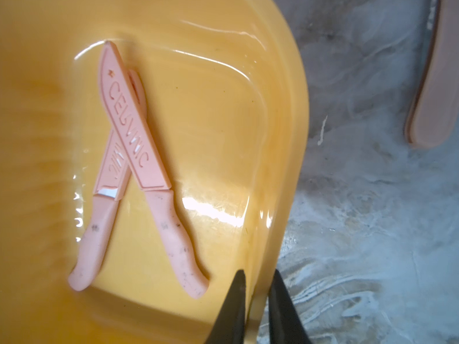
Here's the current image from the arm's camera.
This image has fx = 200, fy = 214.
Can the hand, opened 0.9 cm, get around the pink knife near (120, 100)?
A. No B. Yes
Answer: A.
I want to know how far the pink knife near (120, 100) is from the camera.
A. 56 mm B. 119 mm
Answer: B.
